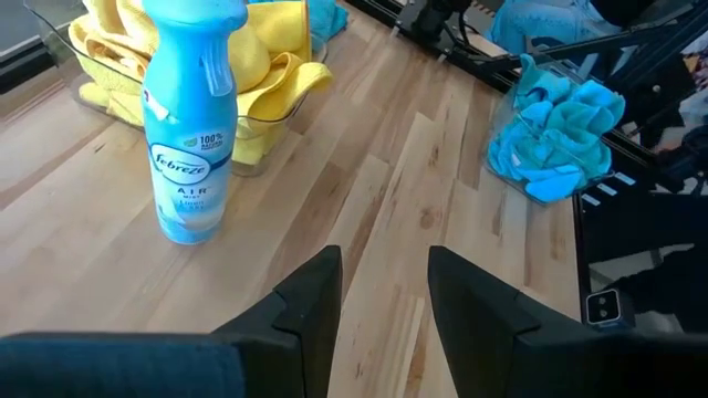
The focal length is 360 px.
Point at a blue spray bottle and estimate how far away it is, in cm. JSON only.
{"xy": [190, 112], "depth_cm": 20.8}
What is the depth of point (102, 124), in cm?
38.2
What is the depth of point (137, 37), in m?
0.323
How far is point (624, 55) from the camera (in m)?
0.638
